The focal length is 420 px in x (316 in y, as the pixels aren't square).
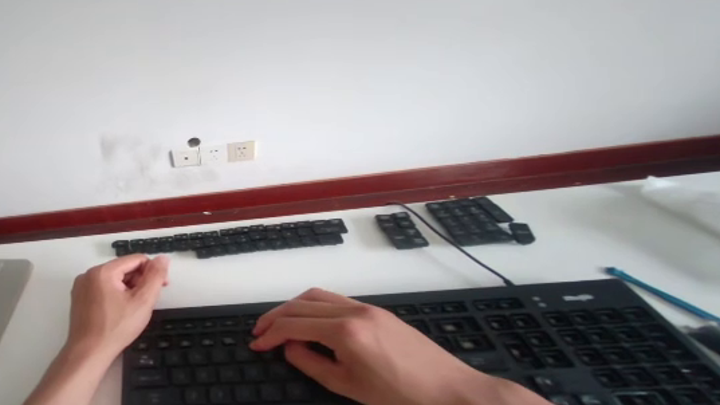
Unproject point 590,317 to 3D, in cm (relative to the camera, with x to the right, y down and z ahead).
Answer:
(16.8, 12.4, 44.0)

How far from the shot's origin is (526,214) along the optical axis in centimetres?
56.0

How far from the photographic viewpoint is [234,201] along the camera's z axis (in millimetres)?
1443

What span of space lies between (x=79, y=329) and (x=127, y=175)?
112.1 cm

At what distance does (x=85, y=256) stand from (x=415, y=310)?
34.0 centimetres

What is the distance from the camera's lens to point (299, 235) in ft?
1.56

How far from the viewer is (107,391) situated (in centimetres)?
27.1

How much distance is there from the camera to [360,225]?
513 mm

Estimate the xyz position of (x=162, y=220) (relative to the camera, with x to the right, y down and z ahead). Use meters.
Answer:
(-0.652, 0.077, 1.372)

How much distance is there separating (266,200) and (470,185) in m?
0.66

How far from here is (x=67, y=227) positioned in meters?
1.29

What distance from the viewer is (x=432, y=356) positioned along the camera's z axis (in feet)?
1.03

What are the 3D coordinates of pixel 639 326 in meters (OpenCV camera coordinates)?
(0.196, 0.129, 0.440)

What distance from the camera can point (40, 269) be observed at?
14.51 inches

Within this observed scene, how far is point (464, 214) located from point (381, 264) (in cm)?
13.5

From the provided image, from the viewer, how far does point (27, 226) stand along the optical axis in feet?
4.09

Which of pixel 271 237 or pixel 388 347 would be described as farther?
pixel 271 237

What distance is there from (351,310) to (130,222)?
49.98 inches

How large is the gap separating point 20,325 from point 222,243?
0.793 feet
